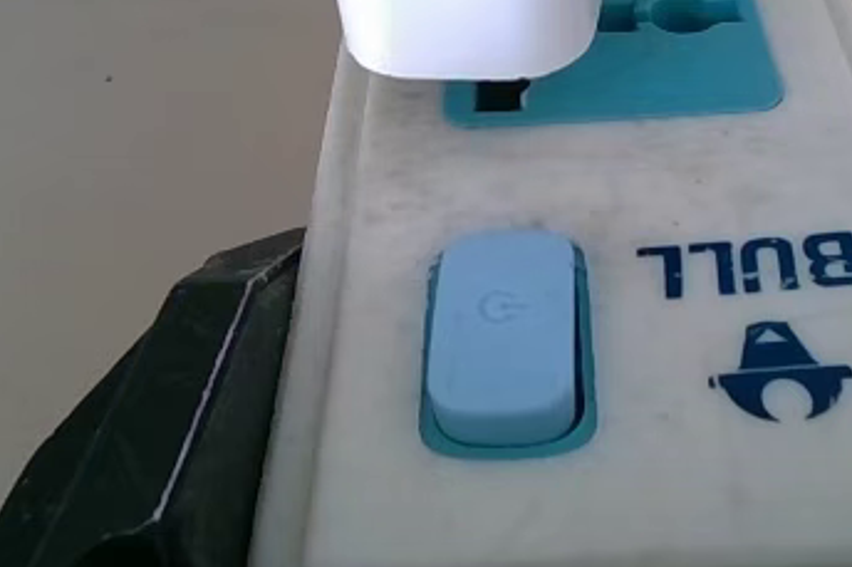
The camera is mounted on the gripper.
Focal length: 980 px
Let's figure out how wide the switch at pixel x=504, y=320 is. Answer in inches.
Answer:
I'd estimate 0.4 in.
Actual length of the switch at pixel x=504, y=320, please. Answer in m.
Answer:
I make the switch at pixel x=504, y=320 about 0.017 m.
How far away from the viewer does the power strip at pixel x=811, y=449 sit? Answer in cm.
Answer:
Depth: 6.9 cm.
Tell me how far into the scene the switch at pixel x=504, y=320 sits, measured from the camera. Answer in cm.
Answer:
7.5 cm or so.
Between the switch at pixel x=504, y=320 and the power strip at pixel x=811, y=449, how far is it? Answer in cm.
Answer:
About 2.4 cm.
